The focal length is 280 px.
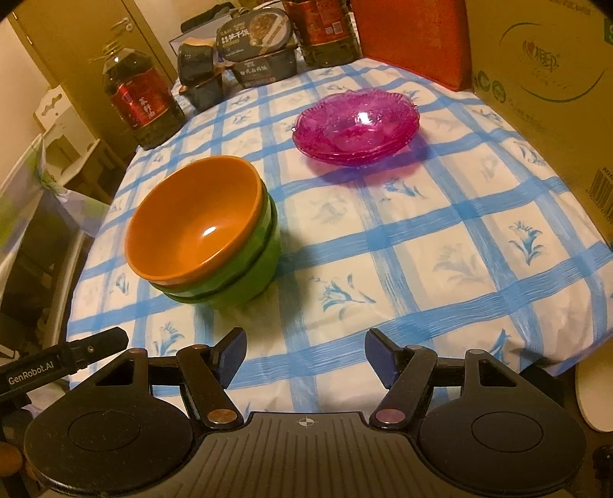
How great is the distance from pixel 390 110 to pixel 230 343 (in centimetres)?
41.8

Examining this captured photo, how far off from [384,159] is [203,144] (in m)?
0.398

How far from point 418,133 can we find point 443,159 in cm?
7.2

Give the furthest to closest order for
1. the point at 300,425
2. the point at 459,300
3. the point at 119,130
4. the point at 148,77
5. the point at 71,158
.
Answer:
1. the point at 119,130
2. the point at 71,158
3. the point at 148,77
4. the point at 459,300
5. the point at 300,425

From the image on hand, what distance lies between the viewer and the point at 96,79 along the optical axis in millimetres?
1292

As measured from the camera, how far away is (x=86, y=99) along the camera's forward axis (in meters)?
1.238

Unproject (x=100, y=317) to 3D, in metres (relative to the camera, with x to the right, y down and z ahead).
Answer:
(-0.341, 0.087, 0.382)

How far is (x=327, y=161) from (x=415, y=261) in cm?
16.5

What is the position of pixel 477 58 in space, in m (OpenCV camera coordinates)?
(0.309, -0.370, 0.341)

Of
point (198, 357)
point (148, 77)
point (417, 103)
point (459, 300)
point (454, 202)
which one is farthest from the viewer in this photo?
point (148, 77)

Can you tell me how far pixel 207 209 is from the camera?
32.0cm

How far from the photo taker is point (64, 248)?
2.880ft

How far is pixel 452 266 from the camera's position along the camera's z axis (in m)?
0.267

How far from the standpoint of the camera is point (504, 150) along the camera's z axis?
12.42 inches

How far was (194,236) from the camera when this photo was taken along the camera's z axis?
31.9cm

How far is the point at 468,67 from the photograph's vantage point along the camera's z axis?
386 mm

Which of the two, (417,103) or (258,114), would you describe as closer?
(417,103)

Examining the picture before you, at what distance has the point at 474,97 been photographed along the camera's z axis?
41.4 cm

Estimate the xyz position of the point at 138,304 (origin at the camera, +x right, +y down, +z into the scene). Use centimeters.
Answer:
(-24.7, 5.9, 36.9)

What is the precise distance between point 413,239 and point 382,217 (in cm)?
4.8

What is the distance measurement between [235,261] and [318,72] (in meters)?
0.625

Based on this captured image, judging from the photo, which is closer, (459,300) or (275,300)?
(459,300)

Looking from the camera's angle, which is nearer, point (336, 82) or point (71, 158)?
point (336, 82)
